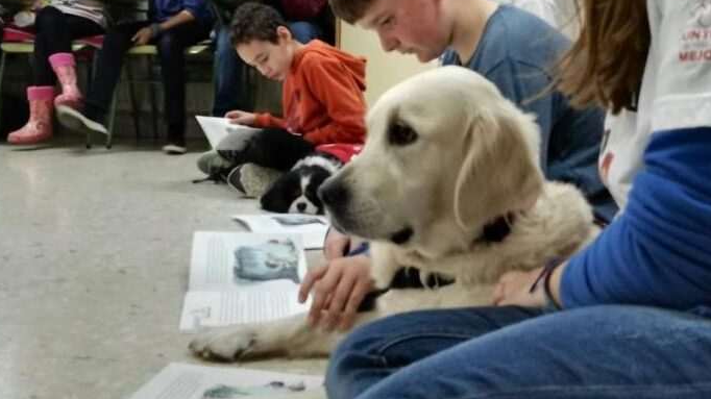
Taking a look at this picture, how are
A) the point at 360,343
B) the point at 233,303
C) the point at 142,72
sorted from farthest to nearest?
1. the point at 142,72
2. the point at 233,303
3. the point at 360,343

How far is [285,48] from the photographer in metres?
3.27

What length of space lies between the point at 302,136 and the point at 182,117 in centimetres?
177

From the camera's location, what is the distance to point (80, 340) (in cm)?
157

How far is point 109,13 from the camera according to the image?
479cm

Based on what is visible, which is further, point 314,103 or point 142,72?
point 142,72

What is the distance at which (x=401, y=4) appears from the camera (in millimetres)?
1531

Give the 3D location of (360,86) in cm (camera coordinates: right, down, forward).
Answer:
(2, -43, 319)

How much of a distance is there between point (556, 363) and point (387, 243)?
558mm

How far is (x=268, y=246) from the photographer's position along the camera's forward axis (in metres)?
2.09

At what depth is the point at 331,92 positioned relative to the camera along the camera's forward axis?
306cm

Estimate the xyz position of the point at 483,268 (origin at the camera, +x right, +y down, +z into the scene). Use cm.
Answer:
(17, 9, 112)

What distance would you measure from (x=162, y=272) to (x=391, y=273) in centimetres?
95

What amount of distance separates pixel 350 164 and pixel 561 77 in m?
0.36

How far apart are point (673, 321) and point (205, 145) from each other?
4691mm

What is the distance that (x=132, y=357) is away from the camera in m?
1.48

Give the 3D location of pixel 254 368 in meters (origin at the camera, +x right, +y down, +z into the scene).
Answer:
(-0.17, 0.29, 1.42)

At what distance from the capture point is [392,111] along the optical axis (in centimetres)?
118

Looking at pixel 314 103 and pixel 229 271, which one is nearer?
pixel 229 271

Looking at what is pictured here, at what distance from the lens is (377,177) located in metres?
1.16

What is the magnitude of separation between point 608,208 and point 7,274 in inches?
56.2

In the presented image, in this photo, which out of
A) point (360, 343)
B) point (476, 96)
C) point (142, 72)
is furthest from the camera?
point (142, 72)

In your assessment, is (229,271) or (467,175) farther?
(229,271)
